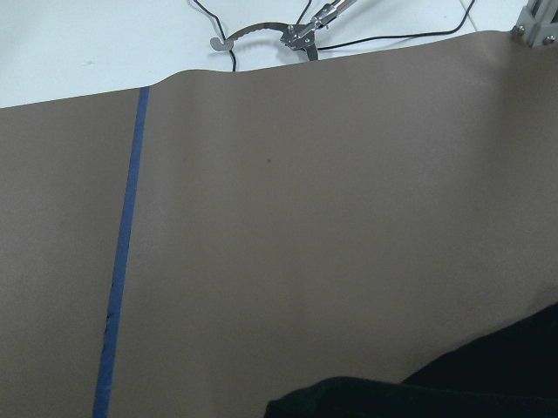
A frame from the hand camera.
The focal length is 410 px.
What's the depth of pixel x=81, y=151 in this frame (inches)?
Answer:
15.0 inches.
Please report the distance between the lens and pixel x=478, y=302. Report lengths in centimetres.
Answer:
26.6 centimetres.
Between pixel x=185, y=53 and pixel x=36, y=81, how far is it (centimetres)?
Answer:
23.0 centimetres.
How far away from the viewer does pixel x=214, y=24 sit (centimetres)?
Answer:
62.8 centimetres.
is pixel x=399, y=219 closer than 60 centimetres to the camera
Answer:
Yep.
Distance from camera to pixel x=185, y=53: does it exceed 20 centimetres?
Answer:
Yep.
